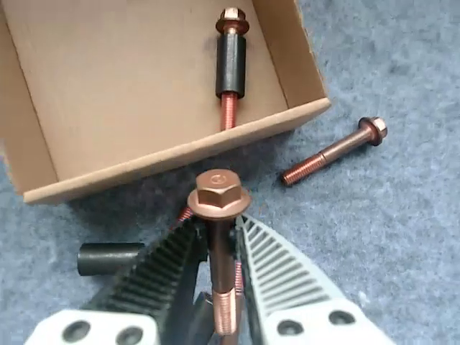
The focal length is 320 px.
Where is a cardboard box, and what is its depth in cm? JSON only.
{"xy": [109, 103], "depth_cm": 19.7}
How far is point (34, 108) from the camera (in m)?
0.191
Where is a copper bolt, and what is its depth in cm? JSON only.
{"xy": [372, 131], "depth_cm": 20.9}
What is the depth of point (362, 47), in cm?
22.6
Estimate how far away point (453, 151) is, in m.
0.231
